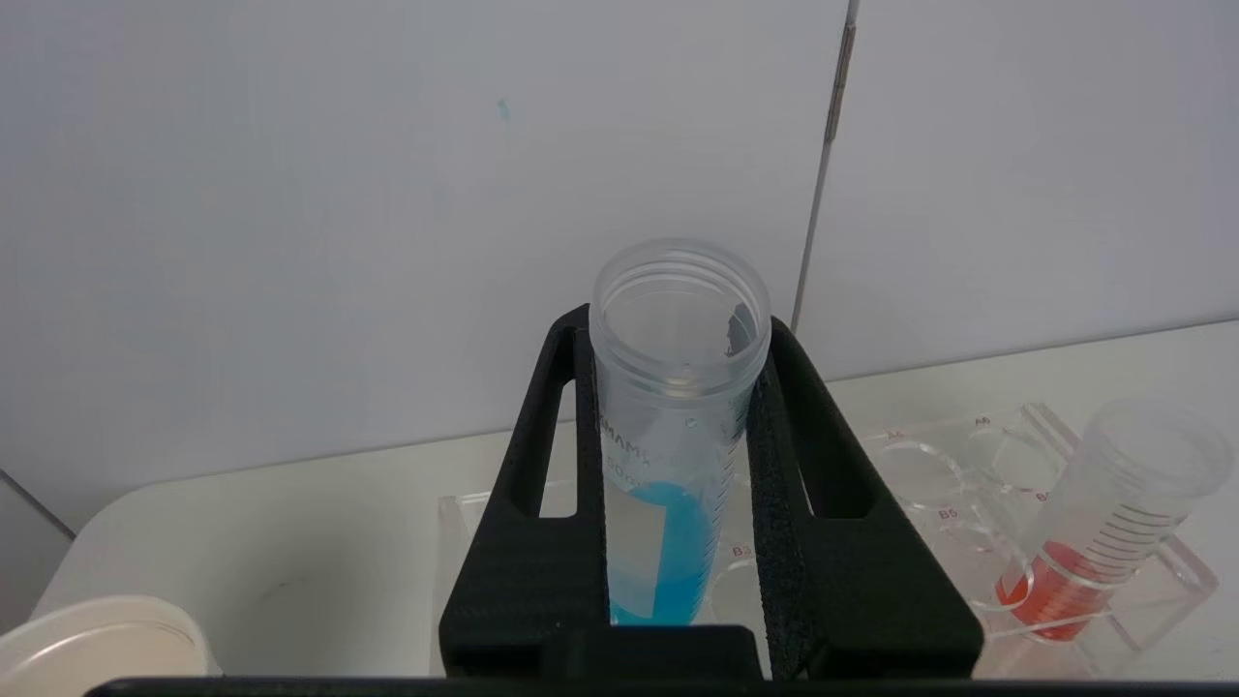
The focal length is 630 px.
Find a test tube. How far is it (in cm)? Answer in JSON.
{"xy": [1150, 461], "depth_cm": 16.7}
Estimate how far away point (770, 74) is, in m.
0.246
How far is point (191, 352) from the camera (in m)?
0.282
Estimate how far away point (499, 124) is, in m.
0.240
